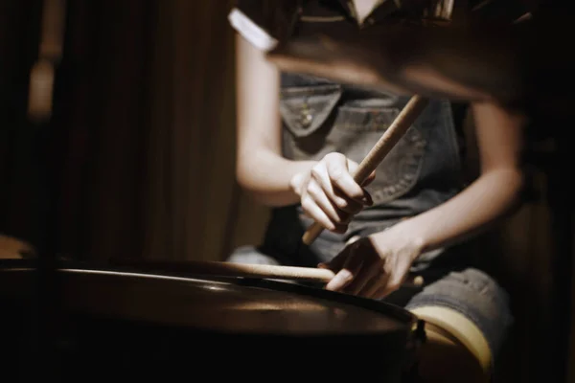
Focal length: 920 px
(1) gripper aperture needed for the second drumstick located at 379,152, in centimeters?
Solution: 1.6 centimeters
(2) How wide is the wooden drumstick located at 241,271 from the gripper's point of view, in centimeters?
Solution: 1.4 centimeters
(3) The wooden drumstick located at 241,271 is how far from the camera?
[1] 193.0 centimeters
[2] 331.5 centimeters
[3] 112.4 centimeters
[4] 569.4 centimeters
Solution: 3
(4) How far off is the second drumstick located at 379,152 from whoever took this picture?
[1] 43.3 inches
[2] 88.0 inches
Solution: 1
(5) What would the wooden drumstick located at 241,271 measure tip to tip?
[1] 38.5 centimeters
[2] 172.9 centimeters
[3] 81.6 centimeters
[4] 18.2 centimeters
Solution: 1
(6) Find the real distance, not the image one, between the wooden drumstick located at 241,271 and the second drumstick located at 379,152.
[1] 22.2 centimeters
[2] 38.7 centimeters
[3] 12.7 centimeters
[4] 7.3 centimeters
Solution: 1
